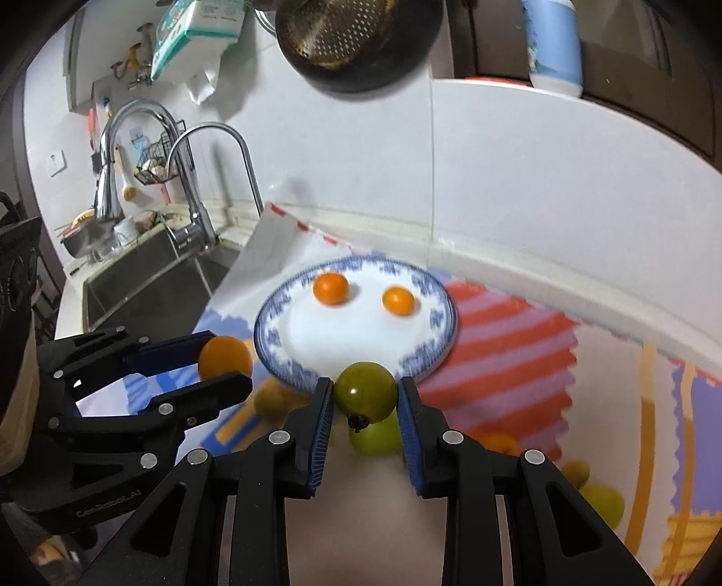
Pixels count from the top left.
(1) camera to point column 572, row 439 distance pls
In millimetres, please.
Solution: 169
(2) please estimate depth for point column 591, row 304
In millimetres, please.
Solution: 237
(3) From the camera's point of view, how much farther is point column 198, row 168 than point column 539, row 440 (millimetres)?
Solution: 403
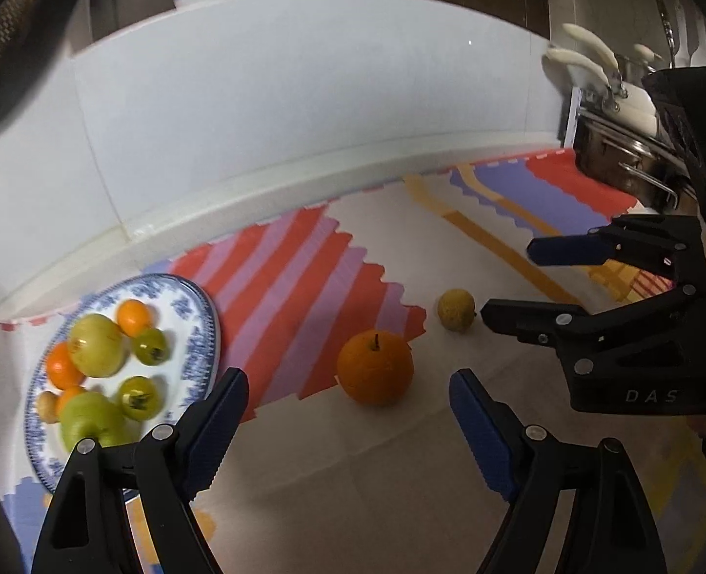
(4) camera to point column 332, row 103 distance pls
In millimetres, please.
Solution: 262
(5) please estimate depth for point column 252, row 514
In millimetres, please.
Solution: 112
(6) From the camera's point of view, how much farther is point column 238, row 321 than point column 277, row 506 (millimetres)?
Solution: 94
